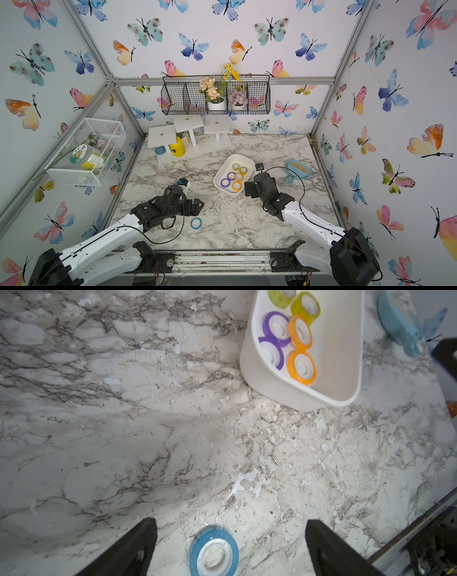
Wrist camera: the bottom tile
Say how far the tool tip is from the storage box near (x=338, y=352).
0.271 meters

